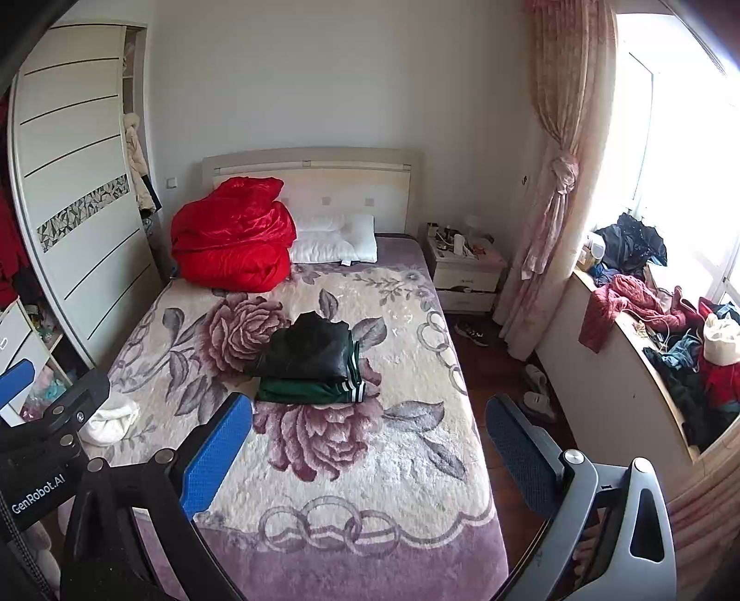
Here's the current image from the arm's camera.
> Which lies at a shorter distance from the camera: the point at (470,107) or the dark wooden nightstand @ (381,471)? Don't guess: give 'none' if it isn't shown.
none
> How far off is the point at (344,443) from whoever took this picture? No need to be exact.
Around 0.9m
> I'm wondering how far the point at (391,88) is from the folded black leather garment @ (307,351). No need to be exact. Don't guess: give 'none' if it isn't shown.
Around 1.7m
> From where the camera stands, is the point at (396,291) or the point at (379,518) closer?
The point at (379,518)
